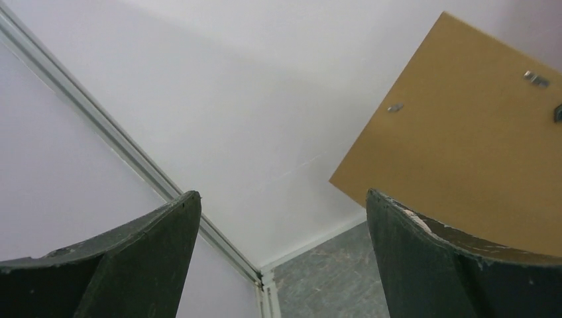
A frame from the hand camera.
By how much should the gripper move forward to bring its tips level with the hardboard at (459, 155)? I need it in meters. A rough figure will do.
0.15 meters.
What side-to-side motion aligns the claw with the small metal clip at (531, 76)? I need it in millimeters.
251 millimeters to the right.
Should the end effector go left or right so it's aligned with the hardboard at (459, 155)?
Right.
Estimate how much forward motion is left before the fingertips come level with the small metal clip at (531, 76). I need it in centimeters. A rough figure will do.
16 centimeters.
